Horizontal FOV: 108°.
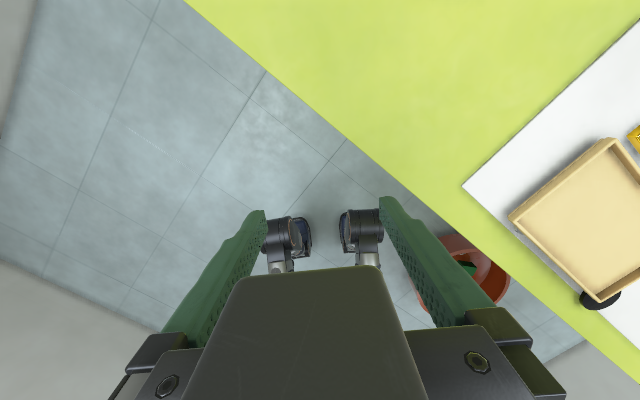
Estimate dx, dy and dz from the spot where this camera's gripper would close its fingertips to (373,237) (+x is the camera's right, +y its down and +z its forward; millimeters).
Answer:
(161, 104, 543)

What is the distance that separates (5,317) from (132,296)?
1.557 feet

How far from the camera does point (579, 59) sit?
0.898 ft

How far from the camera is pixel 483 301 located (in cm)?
7.4

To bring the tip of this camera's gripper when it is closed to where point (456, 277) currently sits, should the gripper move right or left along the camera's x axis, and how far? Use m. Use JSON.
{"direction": "right", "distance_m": 0.048}

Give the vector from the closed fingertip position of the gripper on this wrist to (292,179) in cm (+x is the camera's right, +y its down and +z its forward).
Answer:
(-13.0, -10.5, 92.1)

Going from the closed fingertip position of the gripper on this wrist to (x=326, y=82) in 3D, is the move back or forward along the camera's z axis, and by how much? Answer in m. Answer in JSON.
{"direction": "forward", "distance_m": 0.114}

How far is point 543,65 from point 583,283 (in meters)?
0.35

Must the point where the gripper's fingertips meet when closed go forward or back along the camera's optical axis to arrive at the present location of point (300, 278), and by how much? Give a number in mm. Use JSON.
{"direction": "back", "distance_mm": 121}

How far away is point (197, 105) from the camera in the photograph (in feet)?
3.17

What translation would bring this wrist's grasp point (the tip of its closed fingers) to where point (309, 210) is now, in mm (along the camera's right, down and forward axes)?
(-53, 42, 982)

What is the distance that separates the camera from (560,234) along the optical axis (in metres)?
0.34

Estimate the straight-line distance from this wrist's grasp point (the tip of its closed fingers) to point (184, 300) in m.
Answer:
0.10

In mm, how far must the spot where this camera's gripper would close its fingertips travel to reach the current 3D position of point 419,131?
211

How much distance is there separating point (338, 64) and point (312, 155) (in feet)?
2.54

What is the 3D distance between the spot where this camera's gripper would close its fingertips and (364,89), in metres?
0.19

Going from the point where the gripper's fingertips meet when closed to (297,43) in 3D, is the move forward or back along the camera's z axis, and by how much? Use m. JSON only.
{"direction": "forward", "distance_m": 0.099}

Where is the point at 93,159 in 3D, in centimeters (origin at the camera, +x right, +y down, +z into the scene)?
(-101.8, -18.2, 105.2)

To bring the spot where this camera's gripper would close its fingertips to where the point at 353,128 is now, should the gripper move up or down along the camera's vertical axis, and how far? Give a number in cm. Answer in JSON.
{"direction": "up", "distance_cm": 10.2}

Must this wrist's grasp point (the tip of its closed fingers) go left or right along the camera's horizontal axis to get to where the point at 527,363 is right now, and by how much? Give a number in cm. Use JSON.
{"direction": "right", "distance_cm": 4.9}
